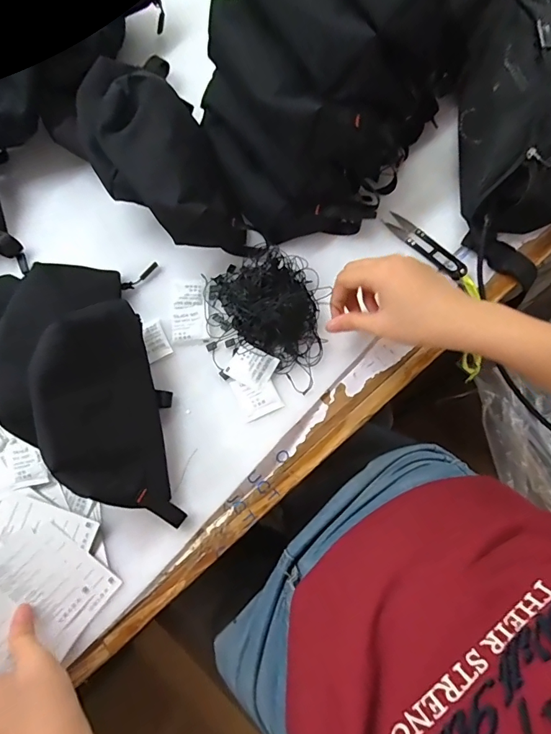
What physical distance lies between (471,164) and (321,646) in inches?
18.71

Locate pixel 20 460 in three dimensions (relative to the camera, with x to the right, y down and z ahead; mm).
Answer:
(-245, 91, 413)

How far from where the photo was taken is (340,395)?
1.413 ft

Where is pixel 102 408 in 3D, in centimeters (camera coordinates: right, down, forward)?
(-14.4, 3.4, 35.6)

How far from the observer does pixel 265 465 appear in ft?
1.375

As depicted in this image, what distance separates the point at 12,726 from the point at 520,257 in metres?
0.586

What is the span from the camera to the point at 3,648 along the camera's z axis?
0.343m

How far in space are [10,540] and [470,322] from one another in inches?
17.34

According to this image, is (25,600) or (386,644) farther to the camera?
(25,600)

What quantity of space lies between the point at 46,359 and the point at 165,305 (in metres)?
0.146

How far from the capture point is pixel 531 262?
0.450m

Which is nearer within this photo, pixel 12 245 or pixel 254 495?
pixel 254 495

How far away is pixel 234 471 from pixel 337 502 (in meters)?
0.122

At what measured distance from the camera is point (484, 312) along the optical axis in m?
0.341

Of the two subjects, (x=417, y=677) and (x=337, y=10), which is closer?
(x=417, y=677)

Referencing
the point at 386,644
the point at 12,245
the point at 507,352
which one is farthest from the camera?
the point at 12,245

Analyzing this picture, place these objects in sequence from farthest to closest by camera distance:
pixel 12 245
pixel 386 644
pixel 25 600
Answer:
pixel 12 245, pixel 25 600, pixel 386 644

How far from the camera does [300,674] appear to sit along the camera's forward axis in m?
0.355

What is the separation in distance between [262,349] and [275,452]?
0.104 meters

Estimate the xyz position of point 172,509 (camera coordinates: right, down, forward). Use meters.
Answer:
(-0.094, 0.132, 0.394)

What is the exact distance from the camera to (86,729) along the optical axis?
304mm

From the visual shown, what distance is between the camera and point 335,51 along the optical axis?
36.3 centimetres

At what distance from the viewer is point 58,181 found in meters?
0.520
